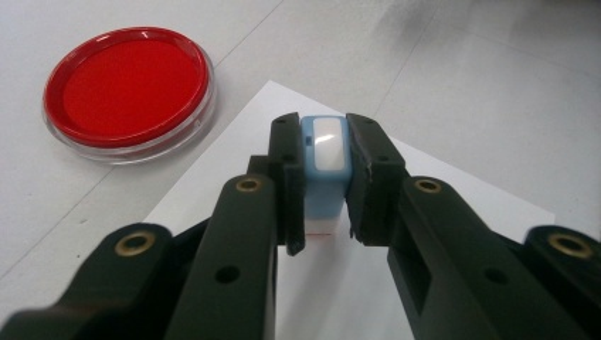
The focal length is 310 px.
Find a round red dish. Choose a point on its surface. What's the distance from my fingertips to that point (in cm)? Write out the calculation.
Where the fingertips would meet: at (314, 156), depth ~ 10.8 cm
Round red dish: at (128, 84), depth ~ 15.0 cm
Forward = object depth - fingertip depth = 15.0 - 10.8 = 4.2 cm
Right of the fingertips ~ -8.9 cm
Down from the fingertips ~ -3.7 cm
Total distance = sqrt(forward**2 + right**2 + down**2) = sqrt(4.2**2 + (-8.9)**2 + (-3.7)**2) = 10.5 cm
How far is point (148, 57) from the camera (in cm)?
15.8
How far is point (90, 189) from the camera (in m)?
0.14
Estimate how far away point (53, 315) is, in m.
0.04
